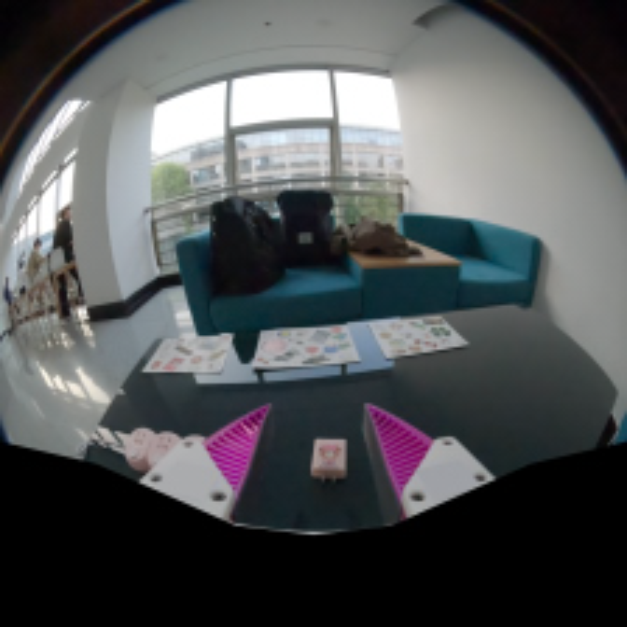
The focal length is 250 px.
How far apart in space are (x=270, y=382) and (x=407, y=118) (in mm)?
3024

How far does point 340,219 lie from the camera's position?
2677 mm

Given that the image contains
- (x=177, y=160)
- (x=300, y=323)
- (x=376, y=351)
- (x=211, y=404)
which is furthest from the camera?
(x=177, y=160)

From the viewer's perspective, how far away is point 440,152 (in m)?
1.627

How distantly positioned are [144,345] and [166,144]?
259.4 cm

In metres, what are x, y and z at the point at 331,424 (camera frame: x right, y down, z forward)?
(0.025, 0.161, 0.329)

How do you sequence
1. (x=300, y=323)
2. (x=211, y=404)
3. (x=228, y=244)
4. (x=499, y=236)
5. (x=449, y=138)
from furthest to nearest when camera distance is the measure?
(x=449, y=138), (x=499, y=236), (x=300, y=323), (x=228, y=244), (x=211, y=404)

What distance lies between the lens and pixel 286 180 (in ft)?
8.102

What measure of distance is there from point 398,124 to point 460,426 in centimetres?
327.3

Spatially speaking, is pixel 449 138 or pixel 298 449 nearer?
pixel 298 449

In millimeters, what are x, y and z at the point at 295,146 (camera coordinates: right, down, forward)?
(-220, -1940, 2383)

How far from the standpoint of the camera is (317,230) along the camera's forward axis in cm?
121.4

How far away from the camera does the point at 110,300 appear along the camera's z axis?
1967 mm

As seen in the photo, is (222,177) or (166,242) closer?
(222,177)

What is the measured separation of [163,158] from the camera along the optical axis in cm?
220.2

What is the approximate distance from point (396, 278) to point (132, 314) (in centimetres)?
252.0

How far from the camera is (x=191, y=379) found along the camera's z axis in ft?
1.408

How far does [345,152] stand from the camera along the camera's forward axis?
239.7cm

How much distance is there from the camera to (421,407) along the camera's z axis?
0.337 metres

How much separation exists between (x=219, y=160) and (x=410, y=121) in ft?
7.435

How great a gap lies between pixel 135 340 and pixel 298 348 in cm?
177.4

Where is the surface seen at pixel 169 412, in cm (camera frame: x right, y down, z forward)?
(-25.1, 17.4, 34.4)

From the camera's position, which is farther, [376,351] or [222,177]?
[222,177]
